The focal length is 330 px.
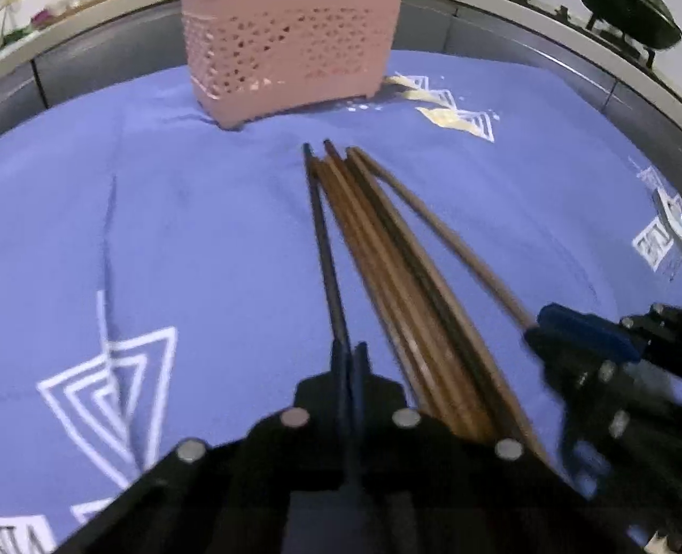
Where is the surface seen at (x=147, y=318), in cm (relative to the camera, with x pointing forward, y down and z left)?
(13.2, 1.9, 8.8)

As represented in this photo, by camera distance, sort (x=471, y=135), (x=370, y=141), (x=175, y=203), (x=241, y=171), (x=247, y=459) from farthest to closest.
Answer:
1. (x=471, y=135)
2. (x=370, y=141)
3. (x=241, y=171)
4. (x=175, y=203)
5. (x=247, y=459)

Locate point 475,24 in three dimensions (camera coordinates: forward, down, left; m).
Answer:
(0.510, -0.540, -0.285)

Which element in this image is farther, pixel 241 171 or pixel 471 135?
pixel 471 135

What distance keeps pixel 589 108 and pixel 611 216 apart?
13.70 inches

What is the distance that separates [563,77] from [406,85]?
45.5 centimetres

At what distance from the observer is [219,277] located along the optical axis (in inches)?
5.84

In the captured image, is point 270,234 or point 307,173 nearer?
point 270,234

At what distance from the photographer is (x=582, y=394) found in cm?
10.6

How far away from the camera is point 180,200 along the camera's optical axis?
0.172 metres

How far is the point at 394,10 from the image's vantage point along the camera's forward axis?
0.201 meters

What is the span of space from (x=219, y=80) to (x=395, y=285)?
6.84 inches

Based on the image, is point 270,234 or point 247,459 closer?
point 247,459

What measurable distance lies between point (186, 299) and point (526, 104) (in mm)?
417

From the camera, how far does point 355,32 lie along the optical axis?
0.202m

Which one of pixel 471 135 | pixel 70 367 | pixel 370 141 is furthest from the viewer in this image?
pixel 471 135

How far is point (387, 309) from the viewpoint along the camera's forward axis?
14.6 cm

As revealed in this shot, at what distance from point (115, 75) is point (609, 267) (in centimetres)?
79.0

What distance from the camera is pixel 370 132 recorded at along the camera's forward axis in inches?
8.94

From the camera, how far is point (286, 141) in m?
0.210

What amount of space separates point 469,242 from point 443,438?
131mm

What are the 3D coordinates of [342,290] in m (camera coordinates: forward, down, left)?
(0.153, 0.006, -0.001)

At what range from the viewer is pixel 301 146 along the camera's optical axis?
8.20 inches
